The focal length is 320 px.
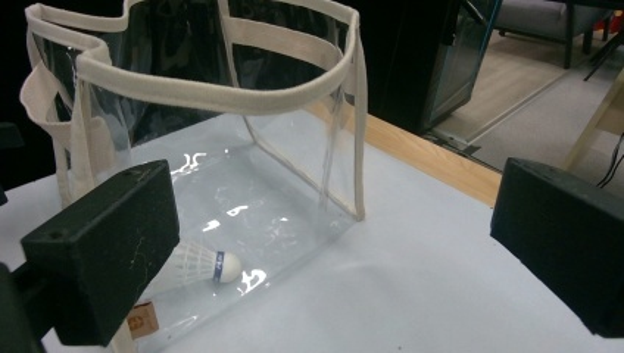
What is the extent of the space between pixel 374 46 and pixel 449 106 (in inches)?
27.53

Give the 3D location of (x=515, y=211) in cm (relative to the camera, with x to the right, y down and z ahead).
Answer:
(5.3, 0.9, 8.2)

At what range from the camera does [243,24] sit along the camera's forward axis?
33.4cm

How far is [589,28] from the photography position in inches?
102.47

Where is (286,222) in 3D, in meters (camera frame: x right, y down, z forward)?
(-0.027, 0.050, 0.344)

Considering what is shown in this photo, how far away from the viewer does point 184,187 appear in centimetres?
39.0

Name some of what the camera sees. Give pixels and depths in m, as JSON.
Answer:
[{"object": "small tan tag", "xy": [142, 318], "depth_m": 0.219}, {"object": "bag", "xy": [222, 88], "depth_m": 0.126}, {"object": "white shuttlecock", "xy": [200, 265], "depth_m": 0.283}]

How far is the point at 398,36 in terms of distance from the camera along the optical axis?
1279 mm

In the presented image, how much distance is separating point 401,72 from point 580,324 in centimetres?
129.8

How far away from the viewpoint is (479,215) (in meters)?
0.353

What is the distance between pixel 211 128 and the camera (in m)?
0.498

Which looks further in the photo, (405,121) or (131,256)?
(405,121)

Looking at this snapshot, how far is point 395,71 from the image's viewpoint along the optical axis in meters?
1.386

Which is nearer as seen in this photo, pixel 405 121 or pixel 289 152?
pixel 289 152

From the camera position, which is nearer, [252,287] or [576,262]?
[576,262]

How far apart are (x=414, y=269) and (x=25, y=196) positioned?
44.4 centimetres

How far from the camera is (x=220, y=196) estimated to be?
377mm

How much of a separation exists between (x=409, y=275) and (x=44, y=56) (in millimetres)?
346
